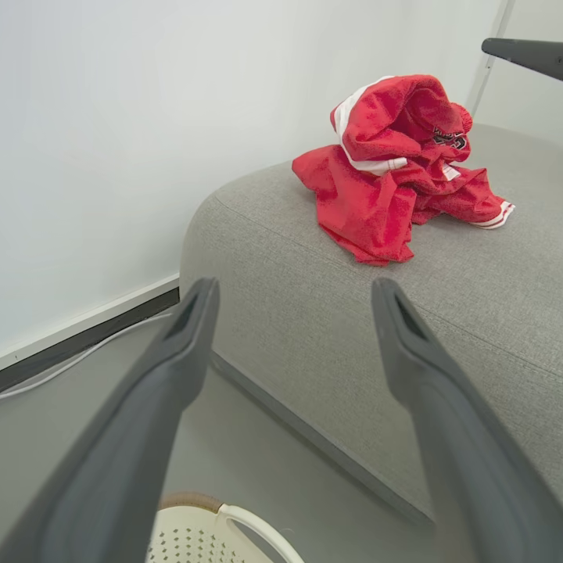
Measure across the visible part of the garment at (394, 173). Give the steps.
True size ≈ 17.0 cm
Edges: (316, 210), (468, 139)
Size in the image = √((468 − 316)² + (210 − 139)²) = 168 px
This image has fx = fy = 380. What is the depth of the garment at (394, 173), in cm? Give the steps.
Depth = focal length × true size ÷ size in the image = 380 × 17.0 ÷ 168 = 38.5 cm
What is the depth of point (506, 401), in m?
0.305
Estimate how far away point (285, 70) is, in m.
0.684
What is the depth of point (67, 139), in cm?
45.5
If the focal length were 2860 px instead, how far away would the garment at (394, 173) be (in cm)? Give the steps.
Depth = focal length × true size ÷ size in the image = 2860 × 17.0 ÷ 168 = 289.4 cm
